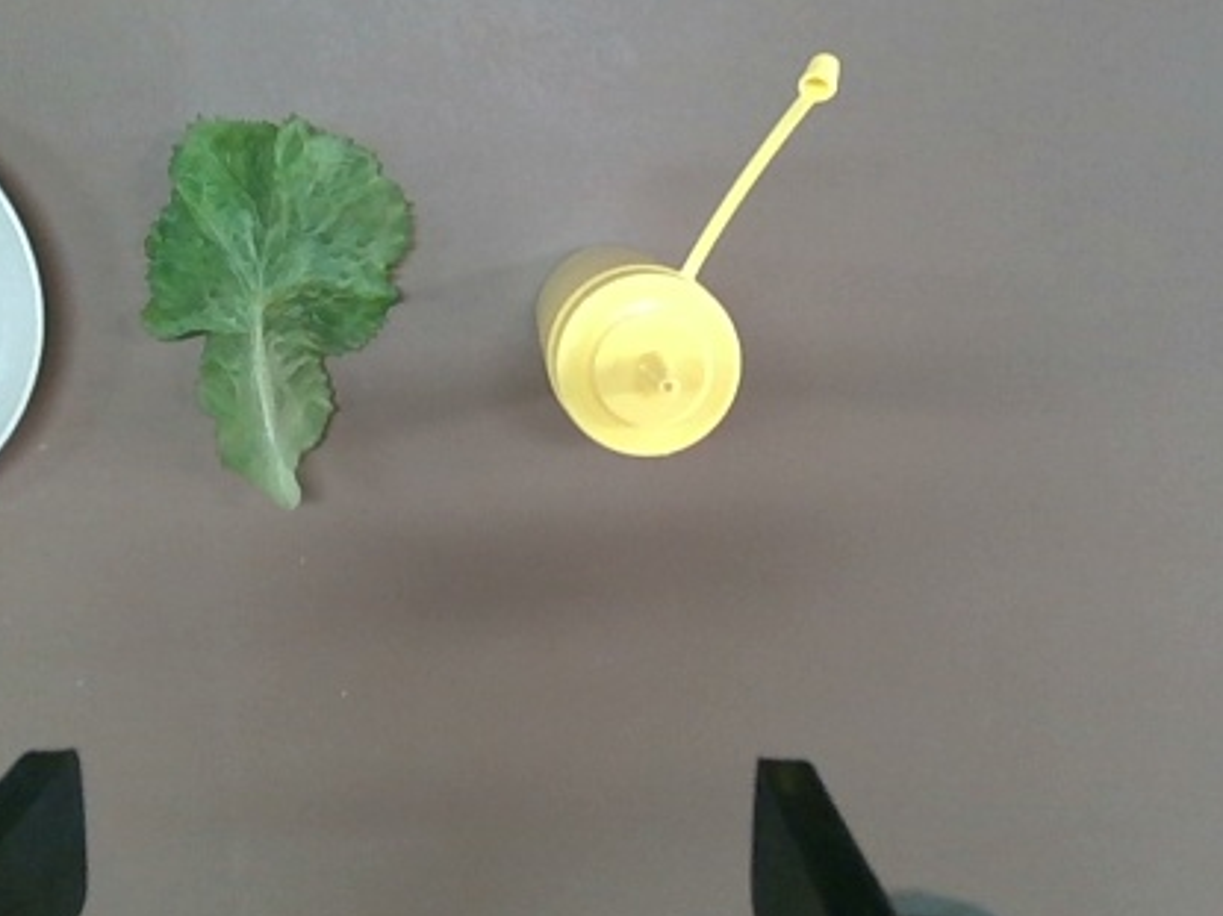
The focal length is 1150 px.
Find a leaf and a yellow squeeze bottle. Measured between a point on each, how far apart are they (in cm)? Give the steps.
Leaf: at (278, 242), depth ≈ 51.5 cm
Yellow squeeze bottle: at (638, 340), depth ≈ 36.6 cm
Gap across the image ≈ 15.3 cm
Depth gap = 51.5 - 36.6 = 14.9 cm
Total distance = √(gap across the image² + depth gap²) = √(15.3² + 14.9²) = 21.4 cm
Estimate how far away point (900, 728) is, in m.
0.570
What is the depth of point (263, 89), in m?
0.519
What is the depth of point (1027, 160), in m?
0.526
